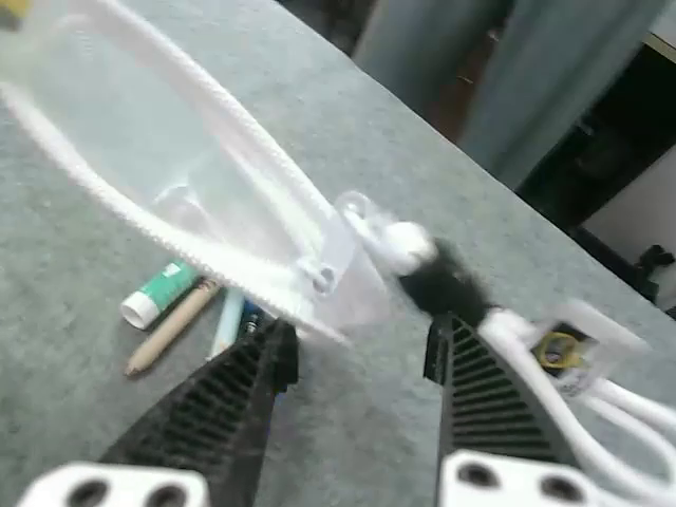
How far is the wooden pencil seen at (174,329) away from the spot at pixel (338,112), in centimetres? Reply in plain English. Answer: Between the wooden pencil seen at (174,329) and the spot at pixel (338,112), the distance is 28.5 cm.
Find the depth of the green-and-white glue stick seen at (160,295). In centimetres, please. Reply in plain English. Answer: The photo places the green-and-white glue stick seen at (160,295) at a depth of 29.3 cm.
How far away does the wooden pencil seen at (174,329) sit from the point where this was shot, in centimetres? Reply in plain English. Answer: The wooden pencil seen at (174,329) has a depth from the camera of 29.3 cm.
